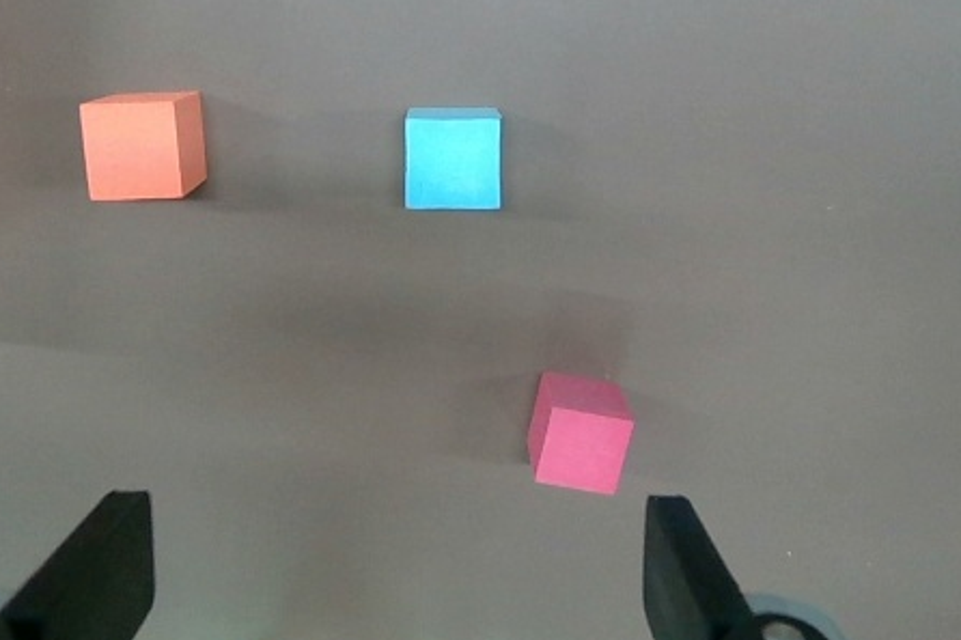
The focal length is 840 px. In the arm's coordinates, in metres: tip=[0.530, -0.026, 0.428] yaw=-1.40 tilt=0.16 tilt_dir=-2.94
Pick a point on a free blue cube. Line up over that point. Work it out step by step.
Free blue cube: at (451, 141)
Going straight down, the gripper lands at: (434, 149)
Error right in the picture ≈ 0.010 m
Error up in the picture ≈ 0.005 m
Picture right, in the arm's axes = (cos(yaw), sin(yaw)) = (cos(-1.40), sin(-1.40)) = (0.170, -0.985)
Picture up, in the arm's axes = (-sin(yaw), cos(yaw)) = (0.985, 0.170)
Move = error right × picture right + error up × picture up = 0.010 × (0.170, -0.985) + 0.005 × (0.985, 0.170) = (0.007, -0.009) m
Target = tip + move = (0.530, -0.026) + (0.007, -0.009) = (0.537, -0.035) m
Length of the move = √(0.007² + (-0.009)²) = 0.011 m
Lined up before moving (within 0.02 m)? 0.011 < 0.02, so yes
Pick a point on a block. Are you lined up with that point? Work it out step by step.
Block: at (143, 136)
Going straight down, the gripper lands at: (434, 149)
Error right in the picture ≈ -0.184 m
Error up in the picture ≈ 0.012 m
Picture right, in the arm's axes = (cos(yaw), sin(yaw)) = (cos(-1.40), sin(-1.40)) = (0.170, -0.985)
Picture up, in the arm's axes = (-sin(yaw), cos(yaw)) = (0.985, 0.170)
Move = error right × picture right + error up × picture up = -0.184 × (0.170, -0.985) + 0.012 × (0.985, 0.170) = (-0.019, 0.183) m
Target = tip + move = (0.530, -0.026) + (-0.019, 0.183) = (0.511, 0.157) m
Length of the move = √((-0.019)² + 0.183²) = 0.184 m
Lined up (within 0.02 m)? 0.184 ≥ 0.02, so no
